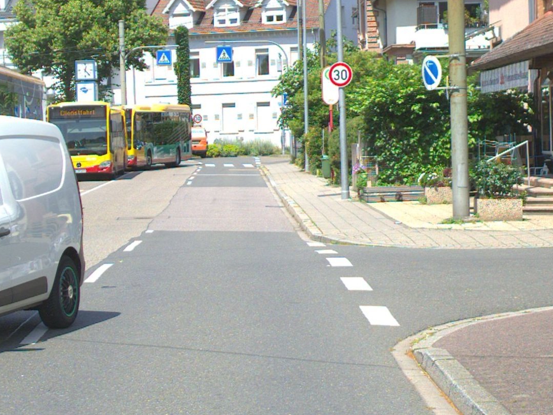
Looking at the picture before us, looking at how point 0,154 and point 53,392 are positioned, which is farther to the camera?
point 0,154

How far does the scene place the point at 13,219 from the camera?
43.8 ft

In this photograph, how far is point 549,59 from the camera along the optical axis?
119 feet

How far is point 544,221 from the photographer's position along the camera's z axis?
97.7 feet

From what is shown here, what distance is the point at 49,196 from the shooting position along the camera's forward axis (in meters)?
14.2

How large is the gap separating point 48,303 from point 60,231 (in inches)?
23.6

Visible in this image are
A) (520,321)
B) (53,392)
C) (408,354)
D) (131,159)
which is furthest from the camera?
(131,159)

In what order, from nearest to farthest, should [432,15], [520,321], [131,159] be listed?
[520,321], [131,159], [432,15]

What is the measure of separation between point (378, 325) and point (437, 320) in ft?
2.59

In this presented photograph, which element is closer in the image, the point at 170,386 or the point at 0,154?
the point at 170,386

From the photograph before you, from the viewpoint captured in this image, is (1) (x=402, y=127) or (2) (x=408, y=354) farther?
(1) (x=402, y=127)

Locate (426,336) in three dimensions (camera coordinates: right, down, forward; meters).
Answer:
(1.26, 1.08, 14.80)

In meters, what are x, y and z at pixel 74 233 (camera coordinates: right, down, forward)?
(-1.69, 0.22, 14.68)

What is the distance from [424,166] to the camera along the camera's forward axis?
41.6m

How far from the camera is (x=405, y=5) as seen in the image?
253 feet

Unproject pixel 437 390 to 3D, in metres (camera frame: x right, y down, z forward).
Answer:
(1.04, 1.17, 11.36)

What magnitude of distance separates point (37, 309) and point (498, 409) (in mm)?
5325

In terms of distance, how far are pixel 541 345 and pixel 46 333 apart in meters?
4.13

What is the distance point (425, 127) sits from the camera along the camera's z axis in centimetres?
4145

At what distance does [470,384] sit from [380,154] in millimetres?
30931

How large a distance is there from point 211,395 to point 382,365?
2106mm

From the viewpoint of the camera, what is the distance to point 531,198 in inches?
1197

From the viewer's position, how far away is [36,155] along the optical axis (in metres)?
14.1
